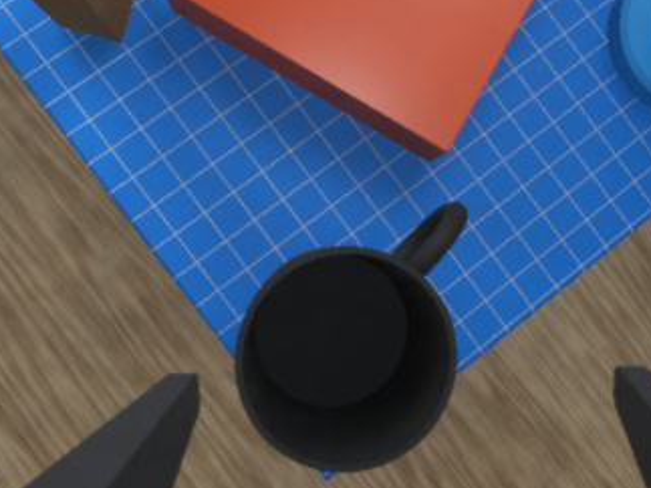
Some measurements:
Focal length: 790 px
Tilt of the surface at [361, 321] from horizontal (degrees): 0
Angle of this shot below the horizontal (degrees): 87
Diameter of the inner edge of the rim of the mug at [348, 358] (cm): 7.9
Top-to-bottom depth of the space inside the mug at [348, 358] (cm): 10.2
